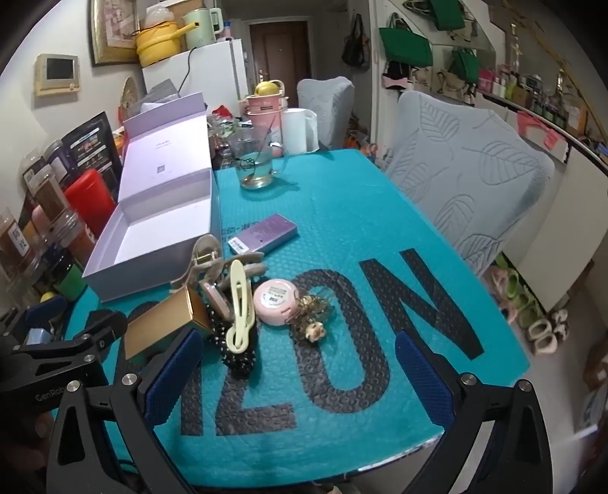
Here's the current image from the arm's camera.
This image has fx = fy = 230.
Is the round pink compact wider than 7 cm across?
No.

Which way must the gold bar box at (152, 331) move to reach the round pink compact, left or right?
Right.

